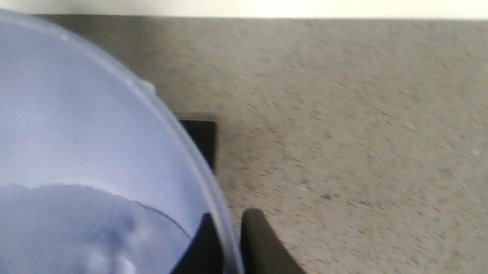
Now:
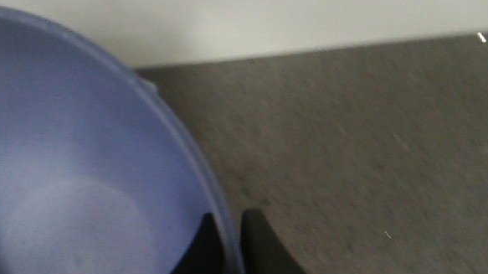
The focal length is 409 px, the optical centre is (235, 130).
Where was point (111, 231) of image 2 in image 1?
hidden
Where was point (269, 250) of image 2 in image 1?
on the gripper
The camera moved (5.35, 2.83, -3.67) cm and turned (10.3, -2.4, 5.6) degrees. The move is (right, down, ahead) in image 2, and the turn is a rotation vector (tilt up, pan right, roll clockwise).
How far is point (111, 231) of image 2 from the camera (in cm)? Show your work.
In image 1: hidden, so can't triangulate
Depth by eye ≈ 16.1 cm
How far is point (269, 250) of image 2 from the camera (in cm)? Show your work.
In image 1: it moves with the camera, so can't triangulate
Depth by eye ≈ 9.0 cm
